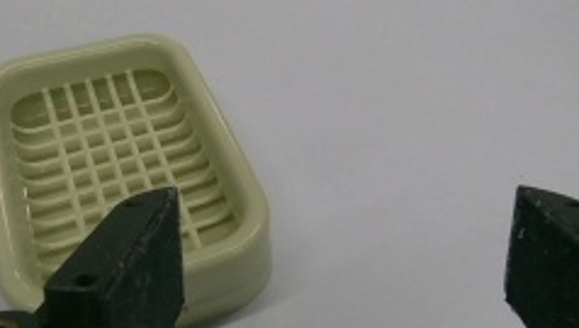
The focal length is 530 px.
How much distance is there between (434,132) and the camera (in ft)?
0.809

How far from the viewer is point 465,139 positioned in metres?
0.245

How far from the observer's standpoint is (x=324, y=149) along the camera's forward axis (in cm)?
23.5

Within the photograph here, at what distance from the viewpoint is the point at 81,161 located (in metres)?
0.204

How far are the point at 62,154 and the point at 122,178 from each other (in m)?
0.027

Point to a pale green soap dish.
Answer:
[120, 166]

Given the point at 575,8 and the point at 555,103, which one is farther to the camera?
the point at 575,8

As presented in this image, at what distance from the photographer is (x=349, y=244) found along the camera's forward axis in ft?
0.664

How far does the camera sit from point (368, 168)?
229 millimetres

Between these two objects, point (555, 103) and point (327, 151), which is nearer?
point (327, 151)

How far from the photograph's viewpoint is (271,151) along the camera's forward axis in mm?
232

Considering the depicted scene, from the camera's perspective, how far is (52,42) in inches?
10.78

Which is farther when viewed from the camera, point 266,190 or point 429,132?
point 429,132

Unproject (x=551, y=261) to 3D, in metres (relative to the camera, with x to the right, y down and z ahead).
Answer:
(0.044, 0.016, 0.087)

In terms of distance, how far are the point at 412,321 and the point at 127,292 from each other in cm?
13.2

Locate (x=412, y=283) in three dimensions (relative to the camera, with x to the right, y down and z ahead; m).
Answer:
(0.045, 0.044, 0.192)

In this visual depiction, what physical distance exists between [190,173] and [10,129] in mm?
71

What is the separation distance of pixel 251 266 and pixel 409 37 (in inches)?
7.12
